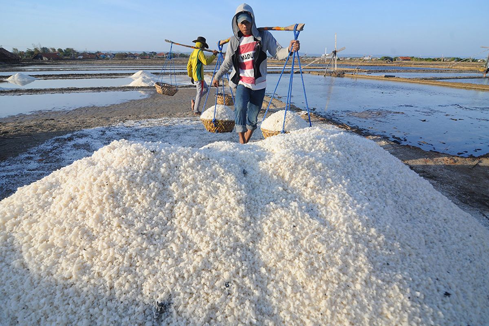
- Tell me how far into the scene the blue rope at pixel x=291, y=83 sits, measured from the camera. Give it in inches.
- 144.3 in.
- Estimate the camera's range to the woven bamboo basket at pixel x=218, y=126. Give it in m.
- 4.244 m.
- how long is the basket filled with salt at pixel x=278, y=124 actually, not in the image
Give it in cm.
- 54.0 cm.
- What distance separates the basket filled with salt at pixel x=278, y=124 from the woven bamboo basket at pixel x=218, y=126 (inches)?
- 34.2 in.
